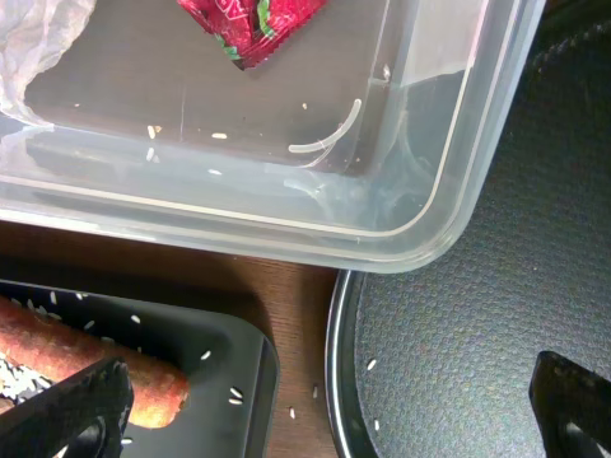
Quick one: depth of the red wrapper @ 251,23? Around 167 millimetres.
How far away does point 343,83 sit from the point where this was shot? The depth is 184 millimetres.
distance from the tissue @ 15,46 to the small black tray @ 232,344? Around 157 millimetres.
What distance separates the small black tray @ 232,344 from the camera? About 212 millimetres from the camera.
